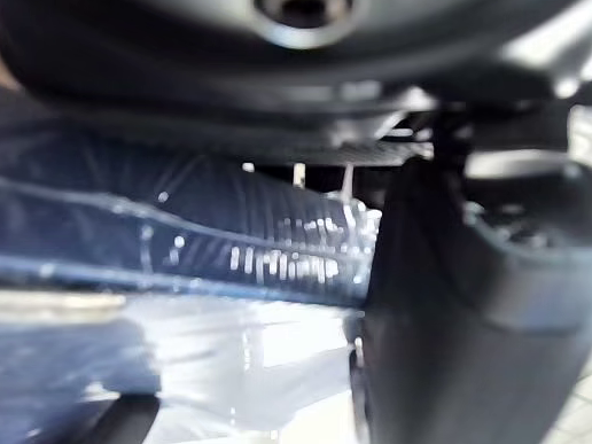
Prompt: At what distance from the camera does pixel (208, 152) appear?
Response: around 6.5 cm

Prompt: Is pixel (314, 241) at a shallower depth than pixel (247, 125)? Return a boolean.
Response: false

Prompt: Please compute the straight-line distance between pixel (189, 359) and pixel (334, 147).
Response: around 7.7 cm

Prompt: Work out how far pixel (287, 376) is from the camera's viewpoint.
Response: around 13.0 cm

Prompt: Along the viewing direction, how far away is pixel (263, 310)?
Response: around 9.0 cm

